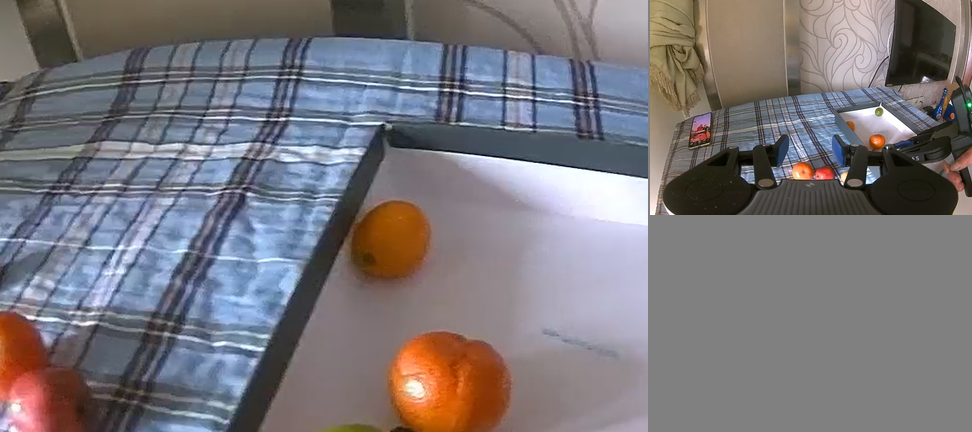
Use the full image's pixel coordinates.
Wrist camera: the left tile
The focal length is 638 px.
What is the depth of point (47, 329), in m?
0.28
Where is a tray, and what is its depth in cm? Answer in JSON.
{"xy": [295, 334], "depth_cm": 21.7}
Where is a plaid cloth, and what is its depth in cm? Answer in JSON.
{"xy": [200, 189], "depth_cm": 34.5}
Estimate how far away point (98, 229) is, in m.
0.33
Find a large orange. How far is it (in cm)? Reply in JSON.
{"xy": [450, 387], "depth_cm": 19.2}
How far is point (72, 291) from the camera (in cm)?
29.9
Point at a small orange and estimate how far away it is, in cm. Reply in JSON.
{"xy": [390, 237], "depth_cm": 25.9}
